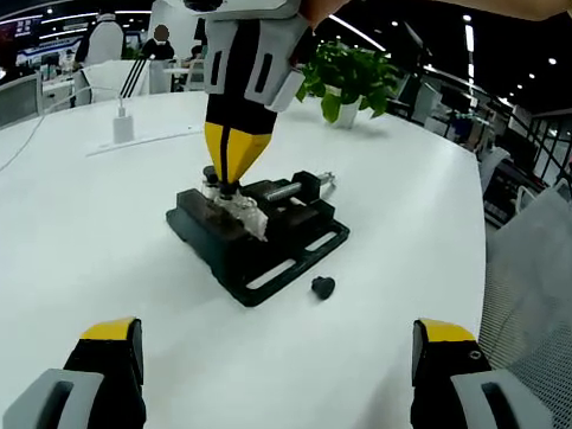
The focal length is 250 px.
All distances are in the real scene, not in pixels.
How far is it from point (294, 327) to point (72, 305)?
17.2 centimetres

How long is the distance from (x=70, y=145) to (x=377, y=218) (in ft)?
1.91

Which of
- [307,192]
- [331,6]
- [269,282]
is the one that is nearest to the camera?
[331,6]

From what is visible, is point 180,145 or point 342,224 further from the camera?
point 180,145

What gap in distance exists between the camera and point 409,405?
0.392 ft

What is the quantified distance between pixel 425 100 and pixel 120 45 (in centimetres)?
529.3

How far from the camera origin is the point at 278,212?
0.21 m

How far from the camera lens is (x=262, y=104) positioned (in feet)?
0.50

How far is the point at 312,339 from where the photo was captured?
161 mm

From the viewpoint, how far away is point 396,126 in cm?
119.7

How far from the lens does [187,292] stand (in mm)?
173

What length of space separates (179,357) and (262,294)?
7.8cm

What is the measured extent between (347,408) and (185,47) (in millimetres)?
5675

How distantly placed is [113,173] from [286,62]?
30.0 cm

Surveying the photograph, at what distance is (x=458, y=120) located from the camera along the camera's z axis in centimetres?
377.6

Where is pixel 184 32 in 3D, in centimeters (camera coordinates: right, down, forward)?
(-203.4, -376.9, 385.0)

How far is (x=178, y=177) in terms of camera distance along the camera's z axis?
1.037 ft

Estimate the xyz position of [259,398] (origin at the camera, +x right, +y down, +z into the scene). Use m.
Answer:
(-0.014, 0.109, 0.118)

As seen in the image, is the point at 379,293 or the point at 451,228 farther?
the point at 451,228

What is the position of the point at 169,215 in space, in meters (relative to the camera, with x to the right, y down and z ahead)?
(-0.115, 0.000, 0.231)

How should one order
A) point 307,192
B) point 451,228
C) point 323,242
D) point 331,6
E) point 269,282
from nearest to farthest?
point 331,6 → point 269,282 → point 323,242 → point 307,192 → point 451,228

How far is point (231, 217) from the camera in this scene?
18.7 centimetres

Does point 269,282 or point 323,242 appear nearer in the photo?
point 269,282
